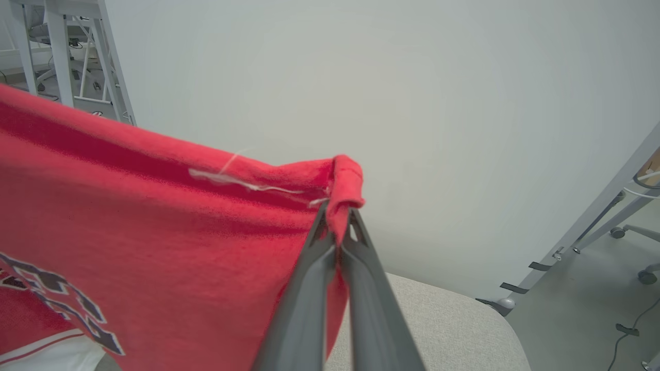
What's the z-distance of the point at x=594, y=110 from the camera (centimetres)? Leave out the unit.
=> 37
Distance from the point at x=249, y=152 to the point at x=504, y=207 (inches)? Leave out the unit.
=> 23
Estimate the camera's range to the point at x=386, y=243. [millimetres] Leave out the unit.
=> 640
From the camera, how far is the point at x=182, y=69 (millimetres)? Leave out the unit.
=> 580
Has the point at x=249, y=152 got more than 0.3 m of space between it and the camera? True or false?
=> true
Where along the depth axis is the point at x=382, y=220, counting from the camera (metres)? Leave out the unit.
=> 0.61
